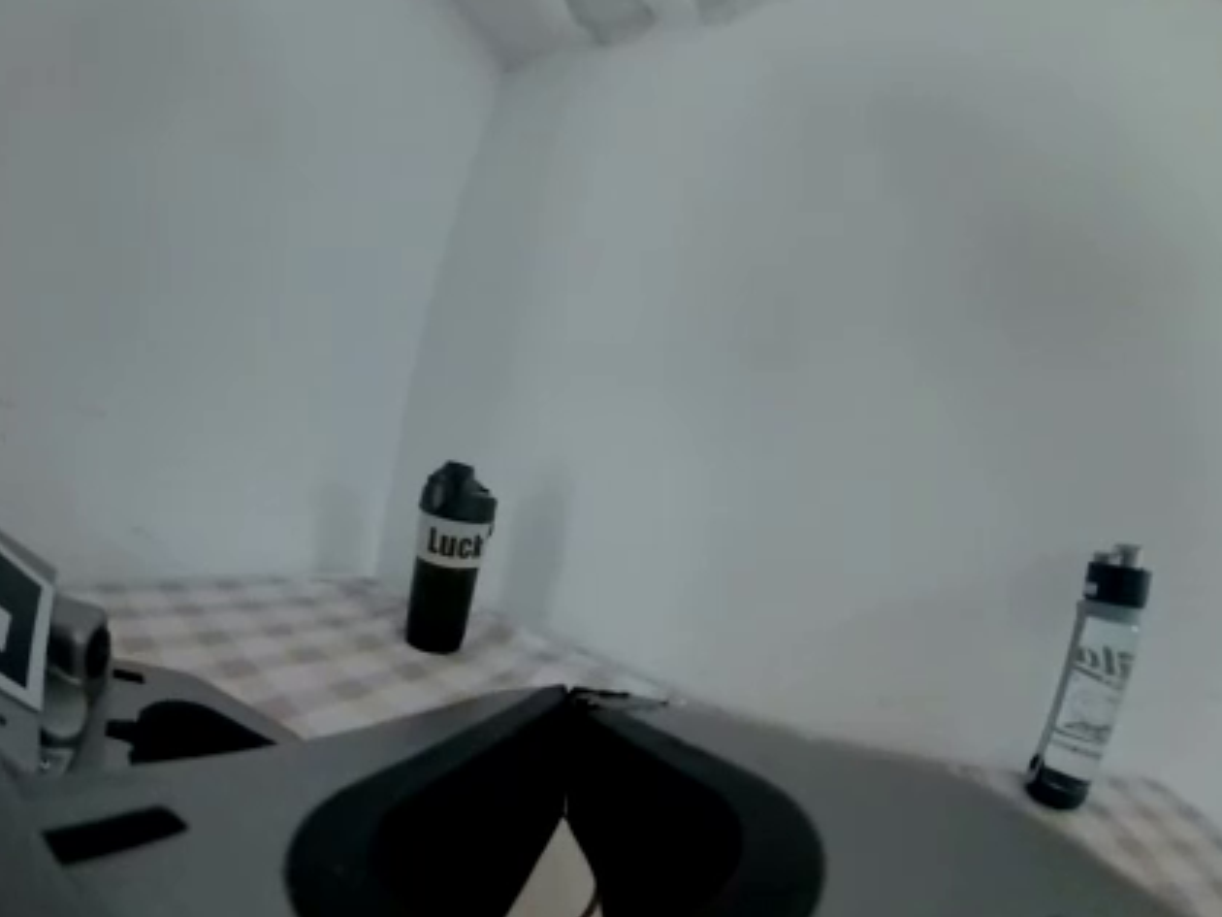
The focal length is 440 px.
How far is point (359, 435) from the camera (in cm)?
70.7
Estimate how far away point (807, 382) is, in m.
0.478
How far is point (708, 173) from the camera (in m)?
0.565
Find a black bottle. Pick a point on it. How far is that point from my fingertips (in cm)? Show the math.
Where the fingertips would meet: pixel (537, 678), depth ≈ 10.7 cm
Black bottle: pixel (458, 563), depth ≈ 47.4 cm
Ahead = object depth − fingertip depth = 47.4 − 10.7 = 36.7 cm
Right of the fingertips ≈ -11.2 cm
Down from the fingertips ≈ 4.8 cm
Total distance = √(ahead² + right² + down²) = √(36.7² + (-11.2)² + 4.8²) = 38.7 cm
